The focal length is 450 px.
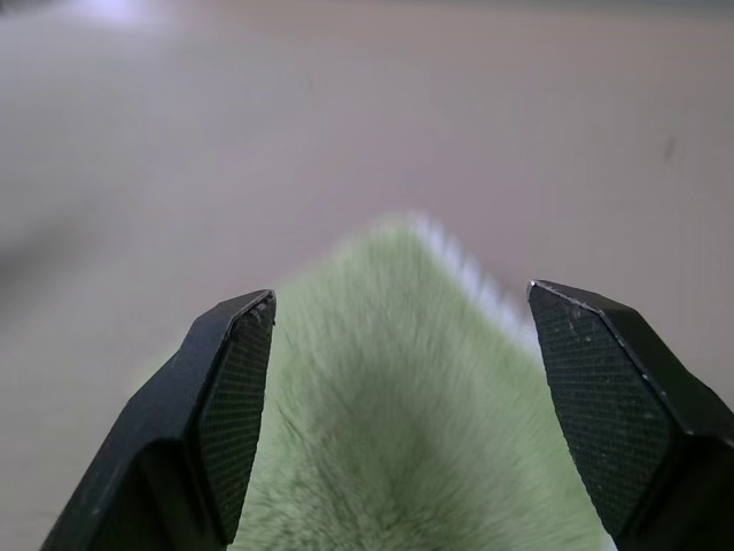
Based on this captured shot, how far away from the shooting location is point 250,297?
3.74 inches

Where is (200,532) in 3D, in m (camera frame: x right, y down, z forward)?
(-0.023, 0.037, 0.065)

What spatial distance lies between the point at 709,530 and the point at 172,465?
0.071 meters

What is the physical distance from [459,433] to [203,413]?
9.2 cm

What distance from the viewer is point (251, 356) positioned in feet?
0.278

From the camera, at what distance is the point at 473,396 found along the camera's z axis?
0.143 metres

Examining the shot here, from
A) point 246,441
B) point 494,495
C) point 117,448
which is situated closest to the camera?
point 117,448

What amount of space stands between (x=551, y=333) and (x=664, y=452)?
3.6 centimetres

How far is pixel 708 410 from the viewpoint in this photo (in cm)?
6.0

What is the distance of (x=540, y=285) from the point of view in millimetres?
101

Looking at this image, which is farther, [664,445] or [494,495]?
[494,495]

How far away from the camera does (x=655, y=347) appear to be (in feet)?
0.228

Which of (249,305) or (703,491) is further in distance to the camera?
(249,305)

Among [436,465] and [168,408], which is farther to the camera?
[436,465]

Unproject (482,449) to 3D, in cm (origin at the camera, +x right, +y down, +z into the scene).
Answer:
(3.5, 5.0, 13.0)

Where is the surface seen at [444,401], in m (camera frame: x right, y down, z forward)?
(0.026, 0.039, 0.142)

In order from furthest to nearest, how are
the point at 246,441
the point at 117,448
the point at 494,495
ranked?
1. the point at 494,495
2. the point at 246,441
3. the point at 117,448

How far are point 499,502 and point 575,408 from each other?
5.2 cm

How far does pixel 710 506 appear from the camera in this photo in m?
0.058

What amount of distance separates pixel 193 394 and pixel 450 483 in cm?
8.7

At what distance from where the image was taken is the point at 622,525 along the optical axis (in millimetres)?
68

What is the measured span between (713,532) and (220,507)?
6.7 cm

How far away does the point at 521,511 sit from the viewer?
0.118 m
